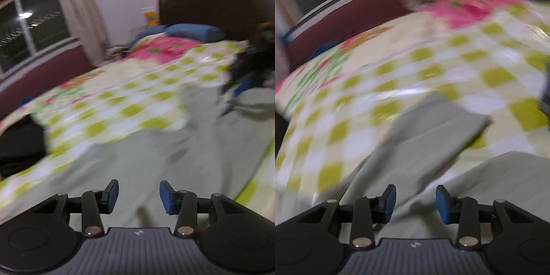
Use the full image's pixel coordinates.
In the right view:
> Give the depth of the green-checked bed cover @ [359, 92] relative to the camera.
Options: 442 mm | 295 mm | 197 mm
442 mm
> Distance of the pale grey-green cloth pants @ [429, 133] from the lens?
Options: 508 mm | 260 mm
260 mm
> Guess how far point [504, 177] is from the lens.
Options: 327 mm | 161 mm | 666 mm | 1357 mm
161 mm
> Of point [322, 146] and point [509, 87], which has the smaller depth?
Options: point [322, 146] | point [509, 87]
point [509, 87]
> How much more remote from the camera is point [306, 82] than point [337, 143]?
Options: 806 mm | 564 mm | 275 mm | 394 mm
394 mm
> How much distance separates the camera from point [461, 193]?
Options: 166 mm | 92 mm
166 mm
